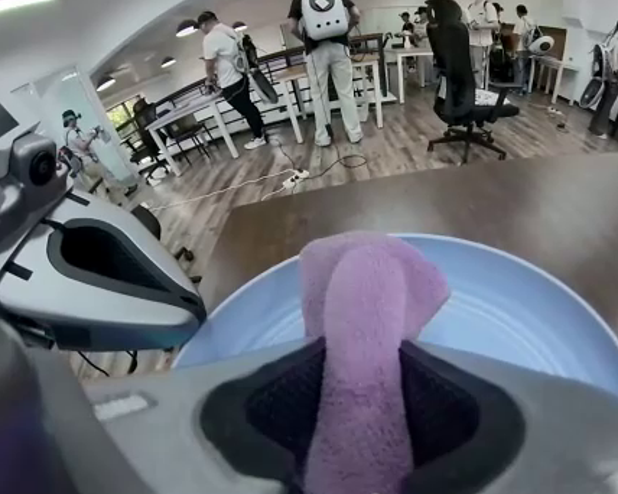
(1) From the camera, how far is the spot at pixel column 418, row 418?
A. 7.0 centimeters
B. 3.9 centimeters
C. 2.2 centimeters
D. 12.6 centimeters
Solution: A.
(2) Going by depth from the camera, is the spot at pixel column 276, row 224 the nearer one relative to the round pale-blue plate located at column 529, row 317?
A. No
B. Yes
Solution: A.
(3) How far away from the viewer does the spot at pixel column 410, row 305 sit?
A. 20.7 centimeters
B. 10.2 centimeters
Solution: B.
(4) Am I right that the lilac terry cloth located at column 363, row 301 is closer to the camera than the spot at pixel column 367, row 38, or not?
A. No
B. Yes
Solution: B.
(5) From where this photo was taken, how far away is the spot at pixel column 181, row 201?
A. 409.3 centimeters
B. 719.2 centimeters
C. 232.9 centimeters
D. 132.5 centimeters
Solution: C.
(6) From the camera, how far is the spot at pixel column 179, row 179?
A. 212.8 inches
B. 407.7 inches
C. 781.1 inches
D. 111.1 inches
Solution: D.
